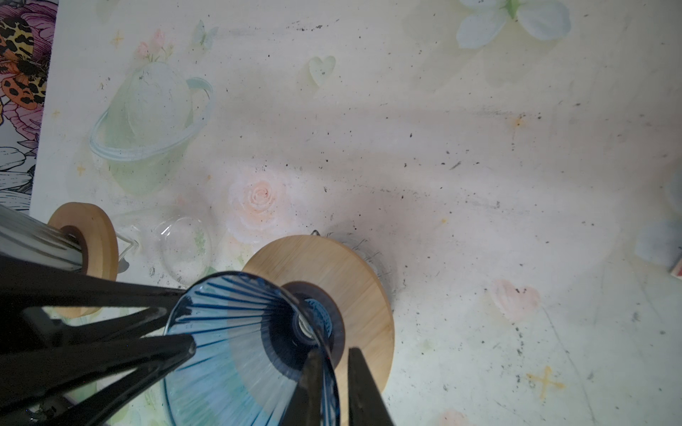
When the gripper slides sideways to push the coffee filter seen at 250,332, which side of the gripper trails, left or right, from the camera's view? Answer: right
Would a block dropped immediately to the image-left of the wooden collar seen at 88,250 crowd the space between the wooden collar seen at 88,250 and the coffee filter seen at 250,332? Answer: no
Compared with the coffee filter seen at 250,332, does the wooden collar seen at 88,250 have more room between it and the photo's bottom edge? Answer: yes
